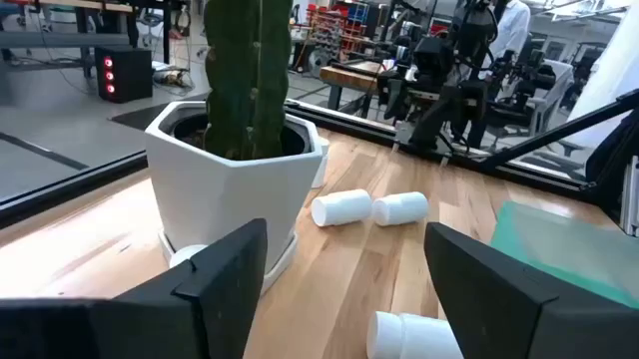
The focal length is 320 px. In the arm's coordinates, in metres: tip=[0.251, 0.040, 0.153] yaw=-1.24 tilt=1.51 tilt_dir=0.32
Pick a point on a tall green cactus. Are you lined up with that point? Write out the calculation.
Tall green cactus: at (245, 23)
Going straight down, the gripper lands: below the picture
Offset right in the picture ≈ -0.073 m
Offset up in the picture ≈ 0.136 m
Picture right, in the arm's axes = (cos(yaw), sin(yaw)) = (cos(-1.24), sin(-1.24)) = (0.325, -0.946)
Picture up, in the arm's axes = (-sin(yaw), cos(yaw)) = (0.946, 0.325)
Move = offset right × picture right + offset up × picture up = -0.073 × (0.325, -0.946) + 0.136 × (0.946, 0.325) = (0.105, 0.113) m
Target = tip + move = (0.251, 0.040) + (0.105, 0.113) = (0.356, 0.153) m
Distance to move = √(0.105² + 0.113²) = 0.154 m
Lined up (within 0.02 m)? 0.154 ≥ 0.02, so no
